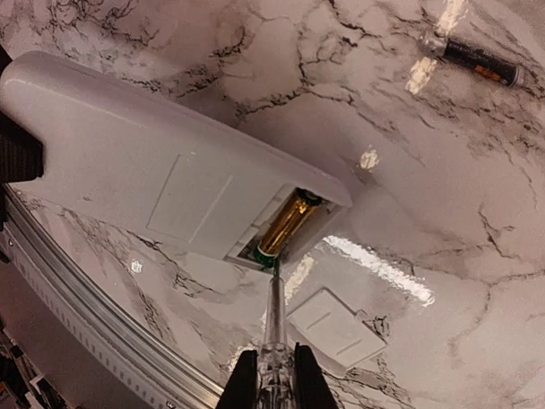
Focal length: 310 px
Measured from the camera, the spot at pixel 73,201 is 0.093 m away.
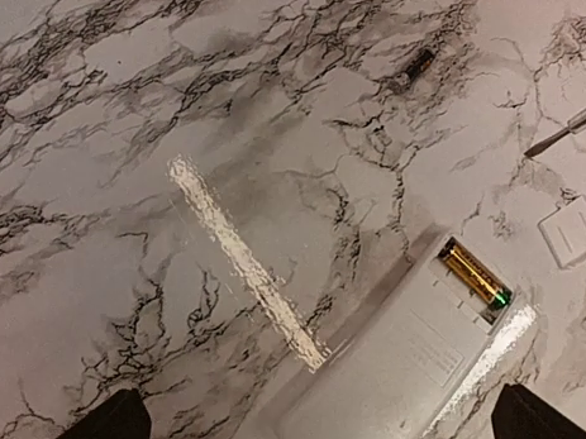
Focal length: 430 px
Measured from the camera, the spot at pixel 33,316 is 0.186 m away.
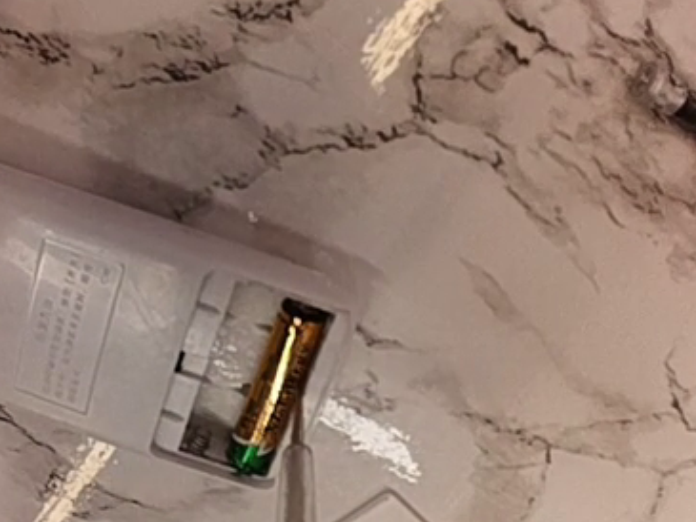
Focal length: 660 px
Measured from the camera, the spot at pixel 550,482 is 0.167 m away.
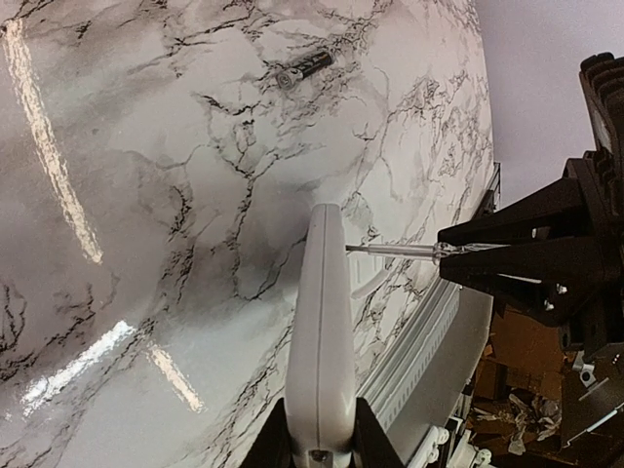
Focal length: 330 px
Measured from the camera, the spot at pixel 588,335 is 0.123 m away.
